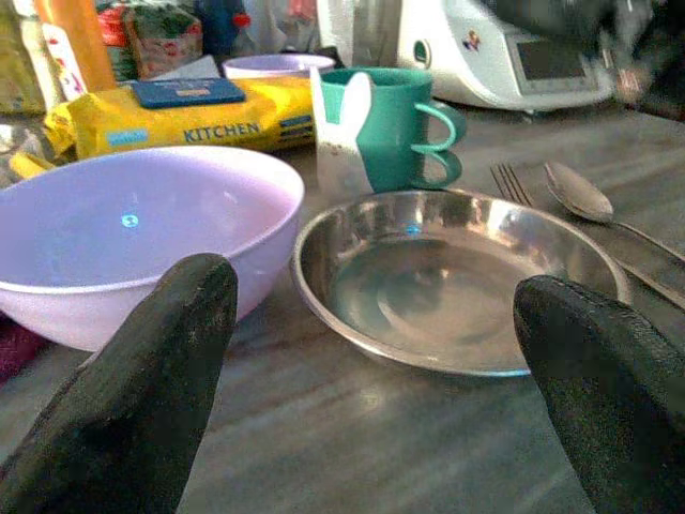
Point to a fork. (512,182)
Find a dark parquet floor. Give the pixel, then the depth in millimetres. not in this picture
